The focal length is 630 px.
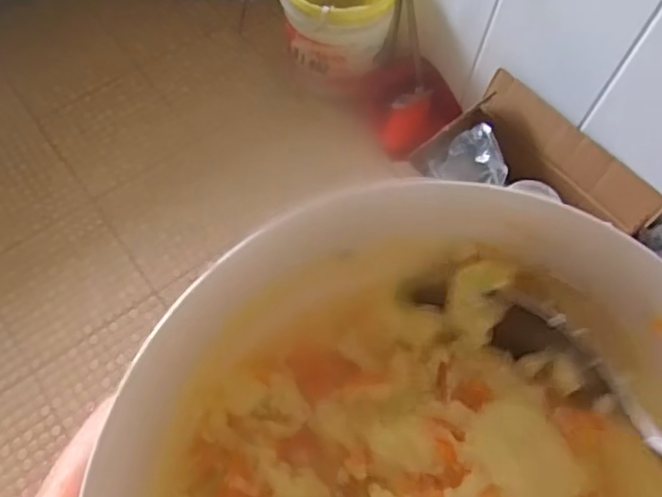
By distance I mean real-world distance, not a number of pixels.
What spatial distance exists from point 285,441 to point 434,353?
4.2 centimetres

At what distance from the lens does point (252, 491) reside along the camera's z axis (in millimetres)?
143

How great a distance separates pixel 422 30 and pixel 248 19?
0.575 metres

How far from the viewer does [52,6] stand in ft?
6.003

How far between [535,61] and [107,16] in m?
1.242

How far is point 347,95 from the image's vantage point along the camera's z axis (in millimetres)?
1679

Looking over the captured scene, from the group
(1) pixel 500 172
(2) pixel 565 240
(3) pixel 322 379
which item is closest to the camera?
(2) pixel 565 240

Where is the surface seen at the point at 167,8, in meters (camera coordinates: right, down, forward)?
(-0.492, -0.725, 1.885)

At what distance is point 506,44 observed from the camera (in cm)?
142.4

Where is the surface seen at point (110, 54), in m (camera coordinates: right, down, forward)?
(-0.633, -0.556, 1.805)

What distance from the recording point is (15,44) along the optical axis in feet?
5.677

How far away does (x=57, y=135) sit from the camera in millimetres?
1631

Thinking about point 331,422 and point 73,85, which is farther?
point 73,85

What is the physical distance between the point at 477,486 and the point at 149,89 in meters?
1.764

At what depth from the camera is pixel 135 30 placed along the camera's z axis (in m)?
1.856

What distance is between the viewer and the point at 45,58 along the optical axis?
68.83 inches

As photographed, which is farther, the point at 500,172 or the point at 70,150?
the point at 70,150

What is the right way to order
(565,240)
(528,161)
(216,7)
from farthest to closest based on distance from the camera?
(216,7)
(528,161)
(565,240)

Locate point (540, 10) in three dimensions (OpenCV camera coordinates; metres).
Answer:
(0.441, -0.501, 1.305)

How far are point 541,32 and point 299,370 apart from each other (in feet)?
4.452

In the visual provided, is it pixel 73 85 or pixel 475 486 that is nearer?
pixel 475 486

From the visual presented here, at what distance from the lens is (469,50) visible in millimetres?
1581
